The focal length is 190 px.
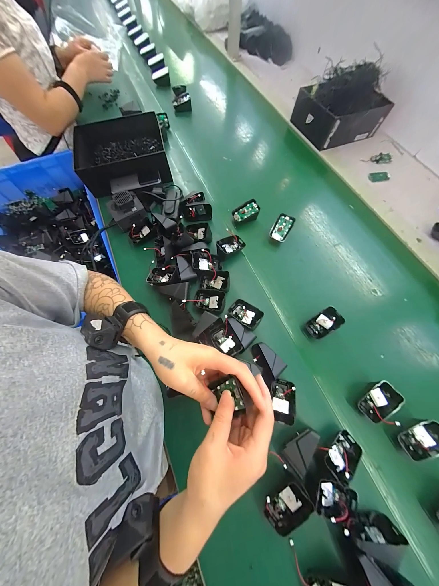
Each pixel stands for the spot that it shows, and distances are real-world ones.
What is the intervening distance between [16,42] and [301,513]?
1273 mm

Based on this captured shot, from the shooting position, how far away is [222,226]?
0.523 metres

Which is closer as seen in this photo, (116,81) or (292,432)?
(292,432)

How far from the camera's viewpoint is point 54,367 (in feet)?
0.607

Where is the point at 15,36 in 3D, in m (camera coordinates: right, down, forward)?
(-0.576, -0.724, 0.535)

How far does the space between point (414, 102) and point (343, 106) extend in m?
0.284

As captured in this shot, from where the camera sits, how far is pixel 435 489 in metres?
0.320

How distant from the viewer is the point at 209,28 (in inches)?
40.96

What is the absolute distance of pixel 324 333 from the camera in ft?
1.263

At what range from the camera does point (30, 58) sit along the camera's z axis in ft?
1.848

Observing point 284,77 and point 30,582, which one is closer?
point 30,582

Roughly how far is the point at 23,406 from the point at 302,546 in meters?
0.424

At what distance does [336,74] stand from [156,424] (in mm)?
1006

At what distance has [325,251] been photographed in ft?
1.597

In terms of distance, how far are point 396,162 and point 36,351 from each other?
99.7cm

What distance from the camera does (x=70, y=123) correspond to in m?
0.663

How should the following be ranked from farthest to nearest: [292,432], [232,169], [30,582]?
[232,169]
[292,432]
[30,582]

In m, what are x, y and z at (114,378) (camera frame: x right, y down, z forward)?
(-0.136, 0.110, 0.244)

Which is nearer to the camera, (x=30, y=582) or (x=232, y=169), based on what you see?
(x=30, y=582)

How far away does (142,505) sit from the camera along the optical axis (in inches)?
8.08

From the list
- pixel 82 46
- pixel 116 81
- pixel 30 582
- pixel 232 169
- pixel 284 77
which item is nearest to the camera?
pixel 30 582

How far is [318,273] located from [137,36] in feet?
4.659

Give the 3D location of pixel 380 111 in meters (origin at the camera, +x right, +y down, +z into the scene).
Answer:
(0.503, -0.568, 0.594)
